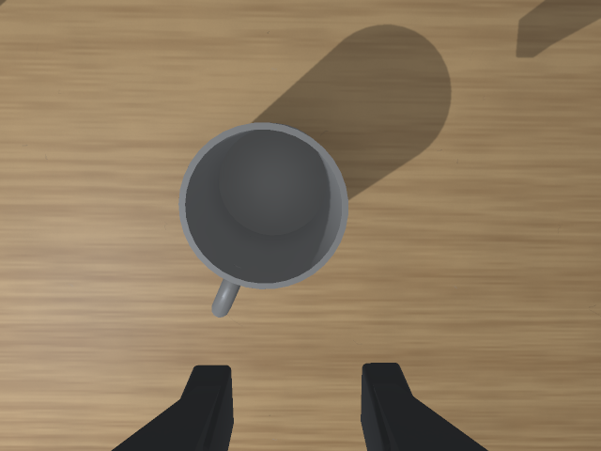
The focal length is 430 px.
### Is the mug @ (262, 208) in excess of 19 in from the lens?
no

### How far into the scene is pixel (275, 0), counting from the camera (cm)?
27.1

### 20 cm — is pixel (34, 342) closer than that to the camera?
no

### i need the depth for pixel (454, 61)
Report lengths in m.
0.281

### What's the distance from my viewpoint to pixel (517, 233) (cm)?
30.8

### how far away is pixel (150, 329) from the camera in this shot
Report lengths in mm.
320

